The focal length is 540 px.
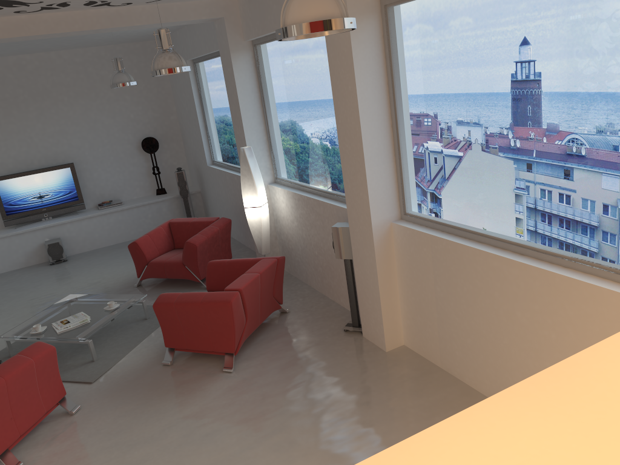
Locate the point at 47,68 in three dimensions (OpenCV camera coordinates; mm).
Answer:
(-4613, -2878, 9437)

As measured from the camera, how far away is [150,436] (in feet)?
13.9

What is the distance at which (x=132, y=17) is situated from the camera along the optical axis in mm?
5973

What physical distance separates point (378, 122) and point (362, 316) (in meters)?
1.87

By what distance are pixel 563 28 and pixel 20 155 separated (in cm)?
927

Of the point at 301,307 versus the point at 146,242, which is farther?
the point at 146,242

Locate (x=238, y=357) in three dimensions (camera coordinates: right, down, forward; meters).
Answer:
(-0.70, 1.22, 5.23)

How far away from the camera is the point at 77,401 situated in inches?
192

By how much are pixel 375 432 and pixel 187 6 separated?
5050 millimetres

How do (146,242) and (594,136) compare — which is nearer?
(594,136)

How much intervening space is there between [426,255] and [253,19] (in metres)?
3.57

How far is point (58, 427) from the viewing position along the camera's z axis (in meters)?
4.52

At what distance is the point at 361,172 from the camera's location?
14.8 ft

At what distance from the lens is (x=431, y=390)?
428cm

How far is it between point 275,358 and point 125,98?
275 inches

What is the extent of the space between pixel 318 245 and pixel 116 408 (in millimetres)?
2703

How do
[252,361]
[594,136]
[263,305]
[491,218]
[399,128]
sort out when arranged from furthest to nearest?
1. [263,305]
2. [252,361]
3. [399,128]
4. [491,218]
5. [594,136]

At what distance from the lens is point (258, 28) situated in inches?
241

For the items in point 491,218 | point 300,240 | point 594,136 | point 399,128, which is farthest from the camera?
point 300,240

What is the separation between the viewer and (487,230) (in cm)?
382

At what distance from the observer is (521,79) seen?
10.6ft

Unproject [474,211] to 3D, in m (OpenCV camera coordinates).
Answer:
(1.19, -0.16, 3.88)

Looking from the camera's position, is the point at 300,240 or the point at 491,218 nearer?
the point at 491,218
